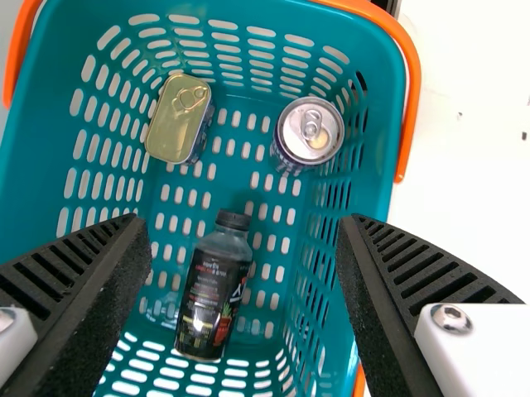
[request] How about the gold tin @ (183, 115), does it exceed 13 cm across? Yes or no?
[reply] no
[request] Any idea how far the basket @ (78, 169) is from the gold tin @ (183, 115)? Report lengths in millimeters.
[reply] approx. 131 mm
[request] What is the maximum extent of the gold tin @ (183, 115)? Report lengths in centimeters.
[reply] approx. 10 cm
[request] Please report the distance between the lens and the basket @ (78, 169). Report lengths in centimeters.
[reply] approx. 28 cm
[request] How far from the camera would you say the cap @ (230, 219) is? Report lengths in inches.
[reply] approx. 14 in
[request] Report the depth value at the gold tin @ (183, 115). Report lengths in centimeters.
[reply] approx. 37 cm
